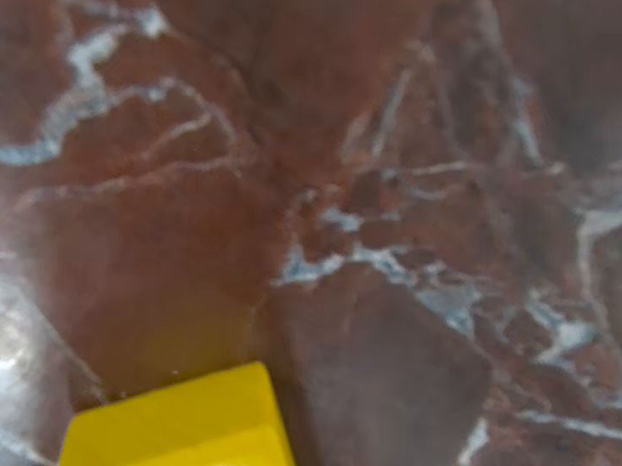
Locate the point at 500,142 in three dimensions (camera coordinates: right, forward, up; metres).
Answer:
(0.022, 0.074, 0.010)

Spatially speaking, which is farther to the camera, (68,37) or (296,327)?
(296,327)

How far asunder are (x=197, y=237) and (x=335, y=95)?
2.3cm

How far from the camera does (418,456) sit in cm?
9.3

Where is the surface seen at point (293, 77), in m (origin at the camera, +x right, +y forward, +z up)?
(-0.002, 0.065, 0.016)

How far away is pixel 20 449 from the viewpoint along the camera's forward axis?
78 mm

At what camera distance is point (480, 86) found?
0.070 m

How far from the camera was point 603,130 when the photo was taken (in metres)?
0.076

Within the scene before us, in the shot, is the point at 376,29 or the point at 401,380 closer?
the point at 376,29

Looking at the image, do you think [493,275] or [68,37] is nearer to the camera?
[68,37]

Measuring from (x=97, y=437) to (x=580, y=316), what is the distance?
0.068m

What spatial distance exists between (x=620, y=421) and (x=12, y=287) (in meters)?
0.092

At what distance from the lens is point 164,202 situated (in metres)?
0.067

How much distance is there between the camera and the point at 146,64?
6.1 centimetres

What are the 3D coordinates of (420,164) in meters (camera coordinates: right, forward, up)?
(0.012, 0.073, 0.008)

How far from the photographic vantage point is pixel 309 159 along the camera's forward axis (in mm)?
69

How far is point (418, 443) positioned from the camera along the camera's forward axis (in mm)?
92

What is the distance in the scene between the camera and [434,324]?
0.083 meters

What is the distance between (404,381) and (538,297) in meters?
0.021

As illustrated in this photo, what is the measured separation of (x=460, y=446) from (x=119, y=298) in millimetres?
57

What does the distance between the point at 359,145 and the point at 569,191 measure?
0.028 meters
